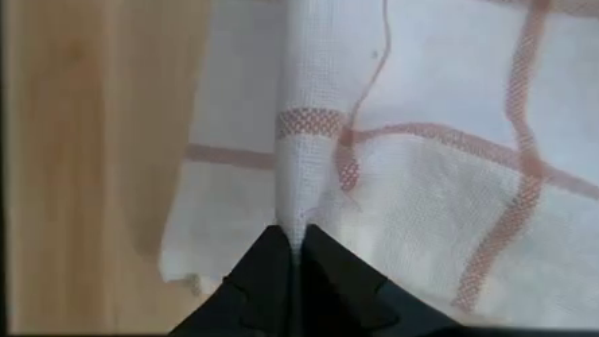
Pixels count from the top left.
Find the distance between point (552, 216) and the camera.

~16.5 centimeters.

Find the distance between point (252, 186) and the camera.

~17.5 centimeters.

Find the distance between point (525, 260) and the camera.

~16.9 centimeters.

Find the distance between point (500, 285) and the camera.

~17.0 centimeters.

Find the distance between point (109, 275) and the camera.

~18.7 centimeters.

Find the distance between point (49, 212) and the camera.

~18.7 centimeters.

